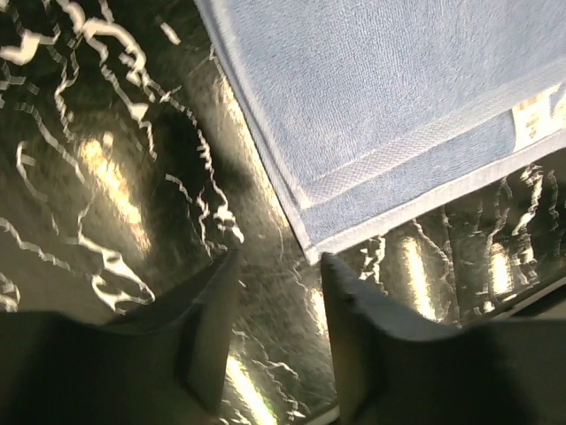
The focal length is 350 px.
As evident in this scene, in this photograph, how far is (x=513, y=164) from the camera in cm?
25.3

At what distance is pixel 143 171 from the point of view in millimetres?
180

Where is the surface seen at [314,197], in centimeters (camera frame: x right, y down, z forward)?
(1.9, -0.9, 21.3)

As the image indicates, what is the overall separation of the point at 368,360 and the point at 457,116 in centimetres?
20.3

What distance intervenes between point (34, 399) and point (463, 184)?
0.870 feet

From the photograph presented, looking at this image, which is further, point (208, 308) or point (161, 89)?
point (161, 89)

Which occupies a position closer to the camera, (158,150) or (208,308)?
(208,308)

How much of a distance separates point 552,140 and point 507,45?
9.1 centimetres

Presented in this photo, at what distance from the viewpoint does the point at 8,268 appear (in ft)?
0.580

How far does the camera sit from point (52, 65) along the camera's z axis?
153 millimetres

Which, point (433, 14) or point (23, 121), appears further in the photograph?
point (433, 14)

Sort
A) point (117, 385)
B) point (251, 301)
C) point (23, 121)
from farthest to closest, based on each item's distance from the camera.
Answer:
point (251, 301)
point (23, 121)
point (117, 385)

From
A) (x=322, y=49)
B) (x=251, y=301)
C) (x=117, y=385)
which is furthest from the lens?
(x=251, y=301)

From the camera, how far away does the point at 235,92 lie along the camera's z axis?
0.180m

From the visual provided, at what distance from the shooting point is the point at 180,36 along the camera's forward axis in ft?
0.539

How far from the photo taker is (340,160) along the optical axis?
20.6 cm

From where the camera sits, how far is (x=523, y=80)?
22.3 cm

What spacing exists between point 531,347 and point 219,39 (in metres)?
0.177

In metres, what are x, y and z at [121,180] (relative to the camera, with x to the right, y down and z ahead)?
(-0.084, -0.017, 0.179)

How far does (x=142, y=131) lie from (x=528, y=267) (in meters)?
0.332

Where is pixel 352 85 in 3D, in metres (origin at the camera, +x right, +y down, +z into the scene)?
(0.039, -0.071, 0.192)

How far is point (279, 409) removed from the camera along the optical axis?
273 mm

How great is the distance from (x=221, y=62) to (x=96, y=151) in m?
0.076
